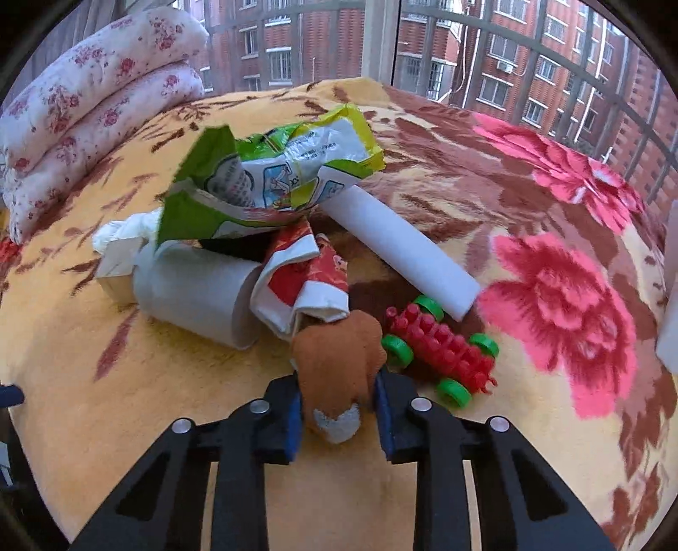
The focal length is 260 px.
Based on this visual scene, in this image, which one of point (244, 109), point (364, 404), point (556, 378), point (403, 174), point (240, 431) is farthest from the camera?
point (244, 109)

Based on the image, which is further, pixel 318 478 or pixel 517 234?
pixel 517 234

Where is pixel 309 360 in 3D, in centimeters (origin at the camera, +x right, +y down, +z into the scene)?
(-1.2, 2.4, 9.4)

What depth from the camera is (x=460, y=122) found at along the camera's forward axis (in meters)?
0.319

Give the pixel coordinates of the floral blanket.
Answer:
(127, 424)

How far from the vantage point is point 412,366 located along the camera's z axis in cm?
13.2

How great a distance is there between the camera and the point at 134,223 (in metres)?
0.145

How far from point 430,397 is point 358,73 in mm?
556

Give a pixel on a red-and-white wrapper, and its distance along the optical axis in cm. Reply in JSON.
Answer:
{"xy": [305, 279], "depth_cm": 11.5}

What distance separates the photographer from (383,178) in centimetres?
21.8

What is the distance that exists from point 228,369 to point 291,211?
3.44 inches

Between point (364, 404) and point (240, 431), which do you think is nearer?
point (240, 431)

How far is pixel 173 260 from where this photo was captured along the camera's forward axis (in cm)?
11.4

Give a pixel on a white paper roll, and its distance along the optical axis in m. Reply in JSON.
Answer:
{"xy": [403, 250], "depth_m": 0.147}

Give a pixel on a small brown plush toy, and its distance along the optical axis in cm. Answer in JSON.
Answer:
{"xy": [339, 360], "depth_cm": 9.4}

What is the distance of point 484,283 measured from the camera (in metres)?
0.158

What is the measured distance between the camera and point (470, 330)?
142 millimetres

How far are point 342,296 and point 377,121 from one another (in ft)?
0.969

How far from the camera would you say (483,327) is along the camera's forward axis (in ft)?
0.466

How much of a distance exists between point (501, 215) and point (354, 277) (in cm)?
15.6

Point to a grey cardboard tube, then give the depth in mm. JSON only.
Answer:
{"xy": [191, 292], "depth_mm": 110}

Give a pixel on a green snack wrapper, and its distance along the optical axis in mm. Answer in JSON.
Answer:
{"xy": [271, 178], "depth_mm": 107}

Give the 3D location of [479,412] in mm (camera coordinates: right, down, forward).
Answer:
(74, 63, 115)
